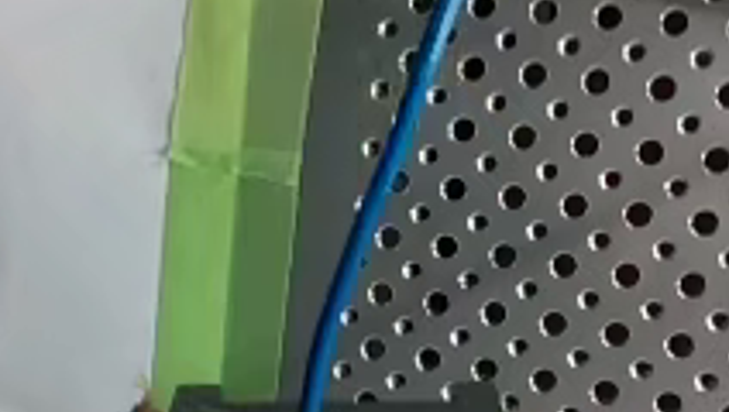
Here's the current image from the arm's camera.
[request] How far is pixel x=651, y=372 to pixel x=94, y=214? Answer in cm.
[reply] A straight line from pixel x=651, y=372 to pixel x=94, y=214 would be 21 cm long.
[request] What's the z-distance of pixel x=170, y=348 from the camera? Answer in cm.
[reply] The distance from the camera to pixel x=170, y=348 is 38 cm.
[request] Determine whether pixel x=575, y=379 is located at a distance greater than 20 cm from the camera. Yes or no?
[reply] Yes
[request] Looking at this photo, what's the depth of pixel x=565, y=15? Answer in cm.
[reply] The camera is separated from pixel x=565, y=15 by 34 cm.
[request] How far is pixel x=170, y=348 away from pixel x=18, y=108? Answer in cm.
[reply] The real-world distance between pixel x=170, y=348 and pixel x=18, y=108 is approximately 11 cm.
